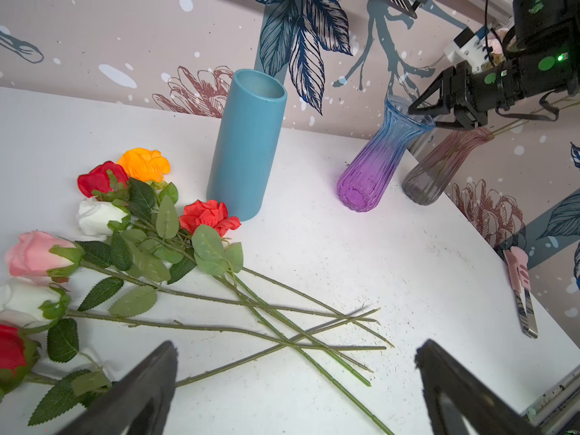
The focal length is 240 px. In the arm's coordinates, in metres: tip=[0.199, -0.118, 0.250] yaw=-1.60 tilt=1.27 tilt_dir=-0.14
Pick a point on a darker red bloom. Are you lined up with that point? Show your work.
Darker red bloom: pixel (96, 180)
Spot straight below the gripper: (217, 431)
Offset right in the picture: about -0.226 m
Offset up in the picture: about 0.246 m
Picture right, in the arm's axes = (cos(yaw), sin(yaw)) = (cos(-1.60), sin(-1.60)) = (-0.029, -1.000)
Picture up, in the arm's axes = (-sin(yaw), cos(yaw)) = (1.000, -0.029)
Move = offset right * picture right + offset up * picture up = -0.226 * (-0.029, -1.000) + 0.246 * (1.000, -0.029) = (0.253, 0.219) m
Goal = tip + move = (0.199, -0.118) + (0.253, 0.219) = (0.452, 0.101) m
Distance to move = sqrt(0.253^2 + 0.219^2) = 0.335 m
Lined up (within 0.02 m)? 0.335 >= 0.02, so no
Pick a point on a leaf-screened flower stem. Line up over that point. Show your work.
Leaf-screened flower stem: pixel (86, 265)
Spot straight below the gripper: (217, 431)
Offset right in the picture: about -0.187 m
Offset up in the picture: about 0.139 m
Picture right, in the arm's axes = (cos(yaw), sin(yaw)) = (cos(-1.60), sin(-1.60)) = (-0.029, -1.000)
Picture up, in the arm's axes = (-sin(yaw), cos(yaw)) = (1.000, -0.029)
Move = offset right * picture right + offset up * picture up = -0.187 * (-0.029, -1.000) + 0.139 * (1.000, -0.029) = (0.144, 0.183) m
Goal = tip + move = (0.199, -0.118) + (0.144, 0.183) = (0.343, 0.065) m
Distance to move = sqrt(0.144^2 + 0.183^2) = 0.233 m
Lined up before the move (within 0.02 m)? 0.233 >= 0.02, so no
